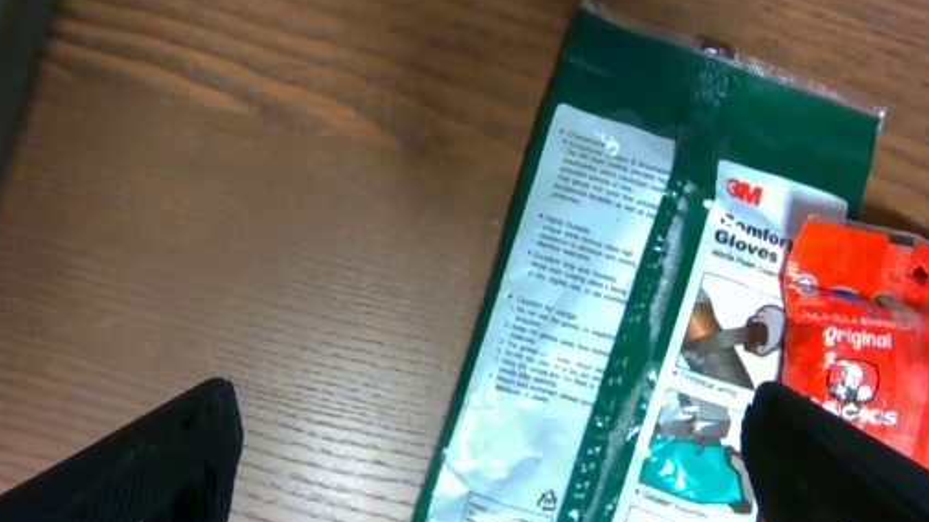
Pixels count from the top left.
Suppose the green pack at (694, 149) gets nudged to the left in the picture; would it end up more centred?
(A) no
(B) yes
=> (B)
For the red snack packet at (918, 315) to have a larger x coordinate than the green pack at (694, 149), which way must the x-axis increase across the image: right or left?
(A) right
(B) left
=> (A)
In image coordinates where y increases downward, which object has the smaller y value: the red snack packet at (918, 315) or the green pack at (694, 149)?
(A) the green pack
(B) the red snack packet
=> (A)
Cropping away the lower part of the picture bit by bit, which of the red snack packet at (918, 315) or the green pack at (694, 149) is the last to remain?
(A) the green pack
(B) the red snack packet
=> (A)
